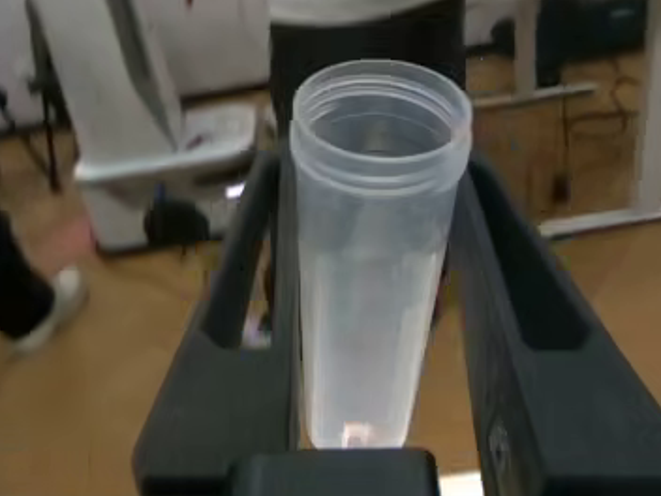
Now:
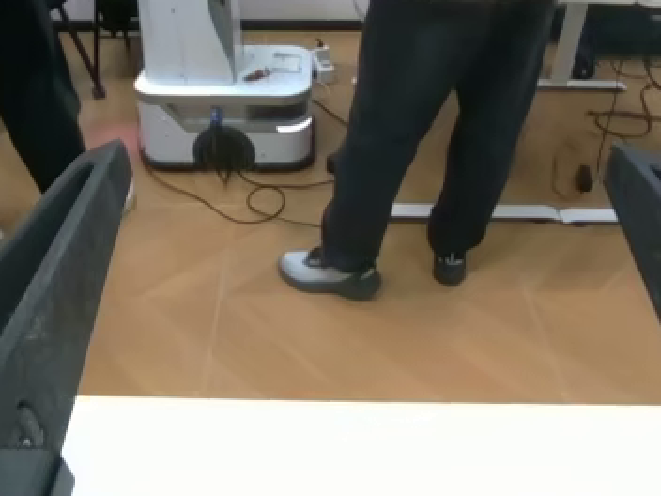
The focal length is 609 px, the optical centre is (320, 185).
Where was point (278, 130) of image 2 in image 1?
[228, 193]
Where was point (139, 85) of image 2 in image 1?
[79, 173]
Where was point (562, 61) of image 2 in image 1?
[523, 73]
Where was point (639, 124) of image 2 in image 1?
[614, 123]
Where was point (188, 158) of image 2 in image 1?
[141, 240]
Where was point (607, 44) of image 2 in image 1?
[569, 49]
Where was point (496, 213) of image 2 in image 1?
hidden
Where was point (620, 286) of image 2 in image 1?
[613, 297]
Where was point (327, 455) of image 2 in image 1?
out of view
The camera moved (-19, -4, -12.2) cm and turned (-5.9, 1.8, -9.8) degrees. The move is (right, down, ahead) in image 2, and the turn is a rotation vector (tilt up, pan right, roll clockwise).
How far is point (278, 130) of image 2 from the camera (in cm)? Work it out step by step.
In image 1: (228, 193)
Lens distortion: small
Without the rotation = (228, 193) rotated by (5.9, -1.8, 9.8) degrees = (213, 113)
Disparity in x = 213 - 278 = -65 px
Pixels from centre = 213 - 320 = -107 px
Depth = (focal length * move right - pixels from centre * move ahead) / disparity = (609 * (-19) - (-107) * (-12.2)) / (-65) = (-11571 - 1305.4) / (-65) = -12876.4 / (-65) = 198.1 cm
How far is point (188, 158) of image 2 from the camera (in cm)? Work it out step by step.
In image 1: (141, 240)
Lens distortion: small
Without the rotation = (141, 240) rotated by (5.9, -1.8, 9.8) degrees = (119, 145)
Disparity in x = 119 - 188 = -69 px
Pixels from centre = 119 - 320 = -201 px
Depth = (focal length * move right - pixels from centre * move ahead) / disparity = (609 * (-19) - (-201) * (-12.2)) / (-69) = (-11571 - 2452.2) / (-69) = -14023.2 / (-69) = 203.2 cm
